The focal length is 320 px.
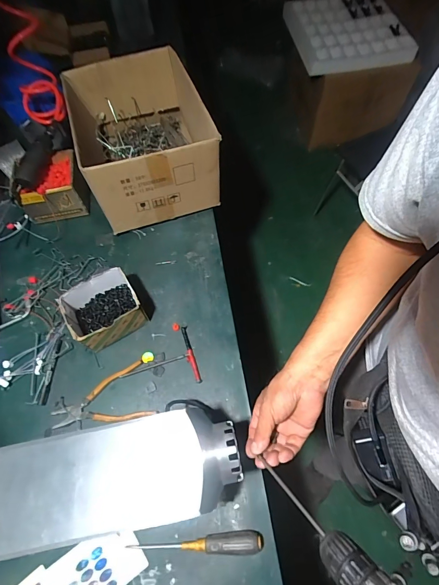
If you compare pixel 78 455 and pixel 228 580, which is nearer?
pixel 78 455

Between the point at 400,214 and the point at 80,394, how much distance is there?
64.2cm

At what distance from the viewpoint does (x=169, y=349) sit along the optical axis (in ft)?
2.273

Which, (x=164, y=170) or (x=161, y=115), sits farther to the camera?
(x=161, y=115)

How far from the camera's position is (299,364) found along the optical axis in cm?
44.3

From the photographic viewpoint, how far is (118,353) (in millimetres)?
692

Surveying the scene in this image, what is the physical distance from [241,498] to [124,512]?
0.250 metres

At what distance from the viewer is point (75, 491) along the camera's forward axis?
415 mm

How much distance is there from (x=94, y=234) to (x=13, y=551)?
66.9 cm

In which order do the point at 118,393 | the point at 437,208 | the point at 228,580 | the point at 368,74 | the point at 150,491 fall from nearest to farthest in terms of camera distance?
1. the point at 437,208
2. the point at 150,491
3. the point at 228,580
4. the point at 118,393
5. the point at 368,74

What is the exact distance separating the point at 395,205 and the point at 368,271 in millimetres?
126

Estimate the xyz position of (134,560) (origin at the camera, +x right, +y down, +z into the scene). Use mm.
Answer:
(-145, 457, 544)

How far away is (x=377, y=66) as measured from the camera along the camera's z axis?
4.923 ft

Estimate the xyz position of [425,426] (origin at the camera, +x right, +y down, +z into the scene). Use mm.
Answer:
(201, 131, 311)

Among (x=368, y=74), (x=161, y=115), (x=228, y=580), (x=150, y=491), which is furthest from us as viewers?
(x=368, y=74)

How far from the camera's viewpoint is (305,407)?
44.1 cm

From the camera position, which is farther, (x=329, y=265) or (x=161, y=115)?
(x=329, y=265)

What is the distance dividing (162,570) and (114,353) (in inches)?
15.48

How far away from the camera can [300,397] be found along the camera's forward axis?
439 millimetres

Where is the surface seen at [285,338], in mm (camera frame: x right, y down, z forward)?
(331, 230, 1589)

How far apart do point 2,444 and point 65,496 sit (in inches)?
12.84

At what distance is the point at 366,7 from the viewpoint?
1.602 metres

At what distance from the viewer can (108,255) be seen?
808mm
